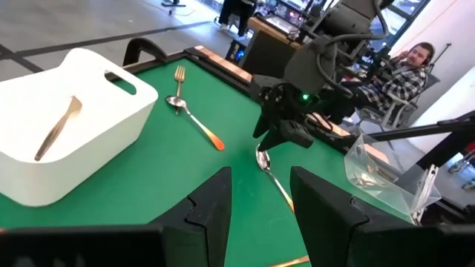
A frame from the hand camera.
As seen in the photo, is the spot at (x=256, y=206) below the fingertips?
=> Yes.
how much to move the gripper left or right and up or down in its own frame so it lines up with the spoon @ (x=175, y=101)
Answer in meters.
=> Shift 0.144 meters left and 0.046 meters down.
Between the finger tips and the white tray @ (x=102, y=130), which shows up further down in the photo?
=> In the photo, the finger tips appear further down.
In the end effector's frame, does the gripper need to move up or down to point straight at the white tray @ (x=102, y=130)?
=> Move the gripper down.
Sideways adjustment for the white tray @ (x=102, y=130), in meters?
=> Maybe 0.158 meters left.
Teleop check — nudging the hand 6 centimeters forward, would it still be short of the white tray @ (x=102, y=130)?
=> Yes
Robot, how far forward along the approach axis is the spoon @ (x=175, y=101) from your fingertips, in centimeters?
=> The spoon @ (x=175, y=101): 39.3 centimeters.
